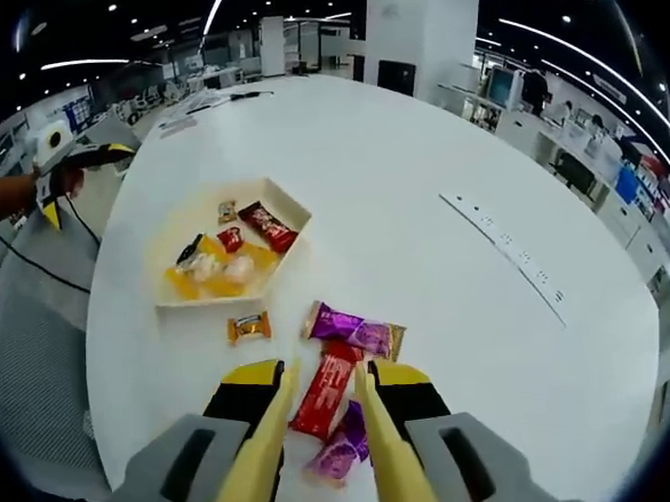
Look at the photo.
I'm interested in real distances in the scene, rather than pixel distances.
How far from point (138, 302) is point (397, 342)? About 0.293 metres.
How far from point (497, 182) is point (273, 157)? About 0.482 metres.
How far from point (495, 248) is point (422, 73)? About 2.714 metres.
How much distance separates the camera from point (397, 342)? About 0.194 metres.
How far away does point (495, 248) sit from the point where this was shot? About 0.293 metres.
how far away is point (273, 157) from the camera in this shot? About 0.446 metres.
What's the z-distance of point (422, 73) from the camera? About 2.017 metres.
